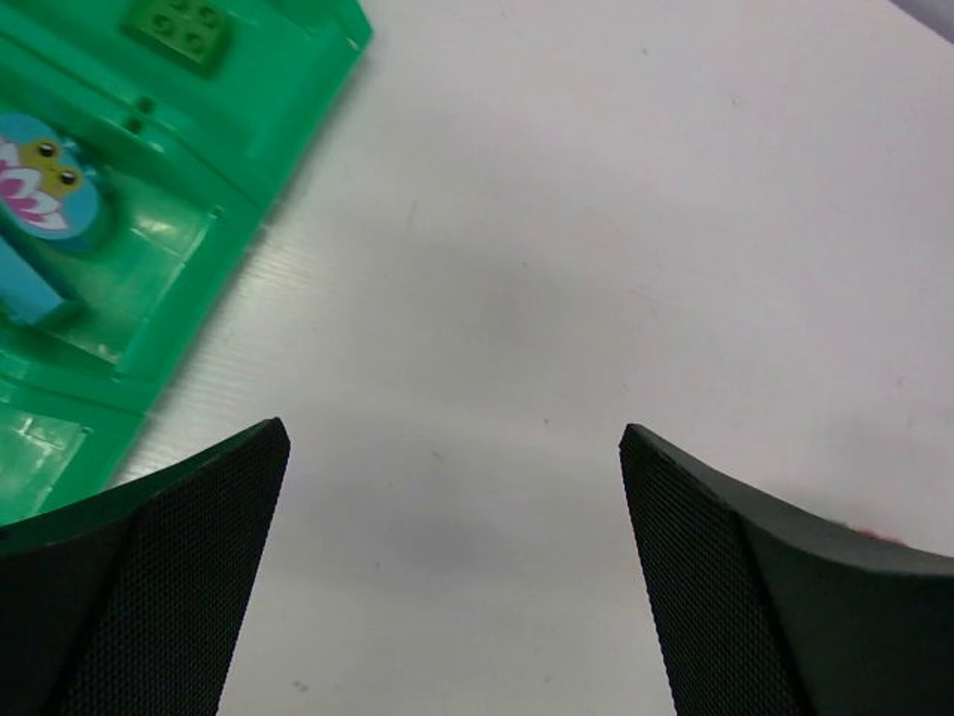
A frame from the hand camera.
Q1. Swiping the green brick located at (187, 30) toward the gripper: left or right, from the camera's view?
A) left
B) right
A1. B

Q2. Which way, left or right, would I slide the gripper in a photo edit to move it toward the green brick located at (187, 30)?
A) right
B) left
A2. B

